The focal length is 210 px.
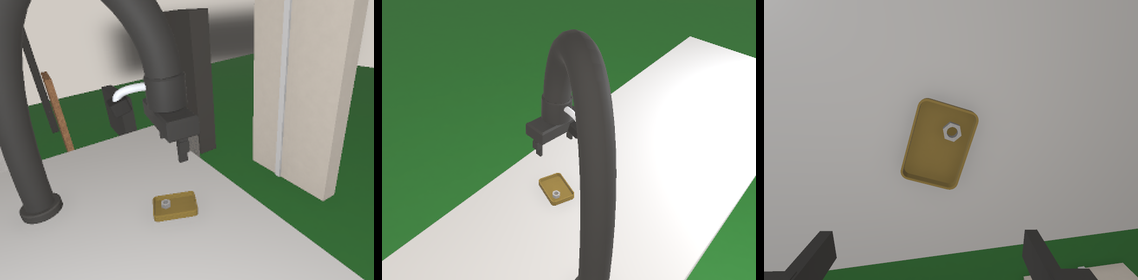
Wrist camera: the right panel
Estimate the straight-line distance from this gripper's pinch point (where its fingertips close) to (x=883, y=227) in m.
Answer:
0.193

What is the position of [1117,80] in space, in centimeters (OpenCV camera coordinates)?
(19.3, -6.9, 24.6)

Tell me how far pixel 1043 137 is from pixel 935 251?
20.8 centimetres

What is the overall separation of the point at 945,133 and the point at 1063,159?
0.508ft

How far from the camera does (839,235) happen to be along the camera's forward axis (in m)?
0.278

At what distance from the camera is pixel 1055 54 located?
0.771ft

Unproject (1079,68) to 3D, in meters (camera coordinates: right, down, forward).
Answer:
(0.145, -0.081, 0.240)

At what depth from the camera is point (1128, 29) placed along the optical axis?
233mm

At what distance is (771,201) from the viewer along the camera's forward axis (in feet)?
0.856

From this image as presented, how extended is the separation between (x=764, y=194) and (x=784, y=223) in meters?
0.043

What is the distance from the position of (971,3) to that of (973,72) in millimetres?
68

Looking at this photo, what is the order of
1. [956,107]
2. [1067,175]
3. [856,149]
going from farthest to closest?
[1067,175]
[856,149]
[956,107]

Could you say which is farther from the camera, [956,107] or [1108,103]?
[1108,103]

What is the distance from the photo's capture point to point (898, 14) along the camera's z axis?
21.7cm

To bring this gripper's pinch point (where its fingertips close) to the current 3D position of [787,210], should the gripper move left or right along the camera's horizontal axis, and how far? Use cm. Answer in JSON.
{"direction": "left", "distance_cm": 19.3}

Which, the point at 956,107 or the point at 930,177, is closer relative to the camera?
the point at 956,107

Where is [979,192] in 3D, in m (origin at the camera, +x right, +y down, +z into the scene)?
(0.037, 0.067, 0.273)

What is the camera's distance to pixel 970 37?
22.6 cm

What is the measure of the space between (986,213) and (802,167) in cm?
23.4

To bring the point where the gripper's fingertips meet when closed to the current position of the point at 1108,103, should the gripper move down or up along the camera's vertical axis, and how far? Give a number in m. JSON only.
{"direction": "up", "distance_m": 0.097}

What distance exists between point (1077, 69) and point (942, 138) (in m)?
0.171

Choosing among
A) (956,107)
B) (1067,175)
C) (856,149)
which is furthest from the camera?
(1067,175)

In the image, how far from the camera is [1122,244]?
4.477ft

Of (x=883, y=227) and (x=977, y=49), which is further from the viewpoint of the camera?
(x=883, y=227)

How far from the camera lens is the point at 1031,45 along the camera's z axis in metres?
0.231

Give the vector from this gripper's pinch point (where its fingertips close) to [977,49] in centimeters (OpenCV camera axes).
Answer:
(4.0, -15.2, 11.8)

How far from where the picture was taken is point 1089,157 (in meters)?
0.269
